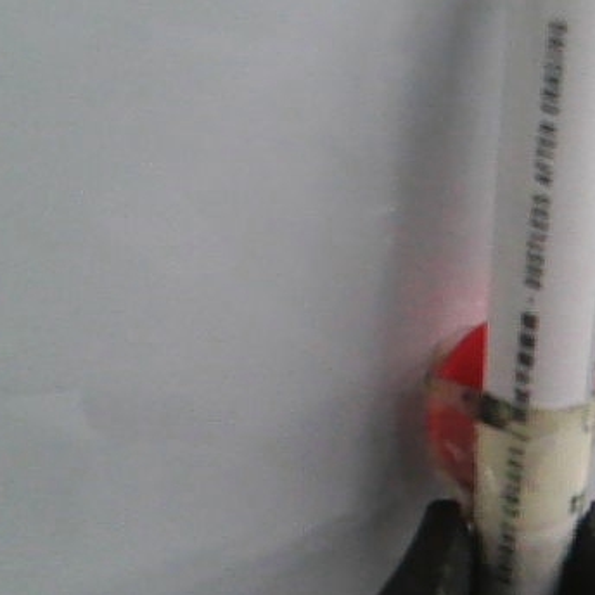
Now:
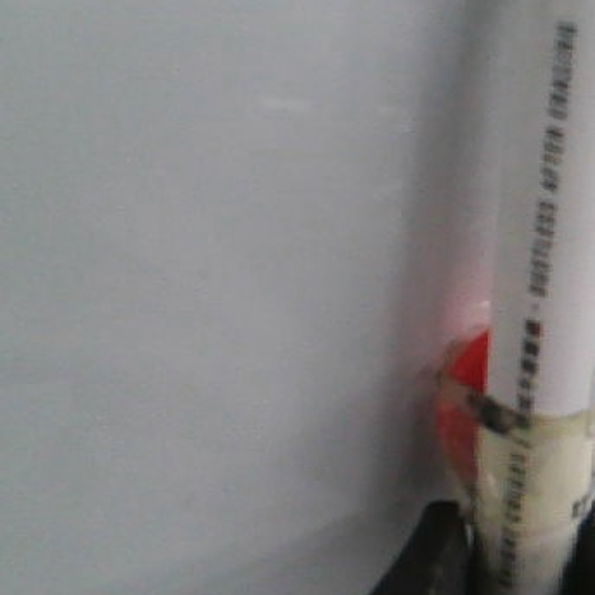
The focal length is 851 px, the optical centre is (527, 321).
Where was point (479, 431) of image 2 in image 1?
moved
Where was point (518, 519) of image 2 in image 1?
moved
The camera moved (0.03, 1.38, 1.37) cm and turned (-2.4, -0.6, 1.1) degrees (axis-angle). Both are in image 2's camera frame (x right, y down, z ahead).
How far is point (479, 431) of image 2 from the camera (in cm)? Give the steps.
Same point in image 1: it moved, so can't triangulate
Depth ≈ 11.1 cm
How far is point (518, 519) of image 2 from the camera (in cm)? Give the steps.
Same point in image 1: it moved, so can't triangulate
Depth ≈ 10.7 cm
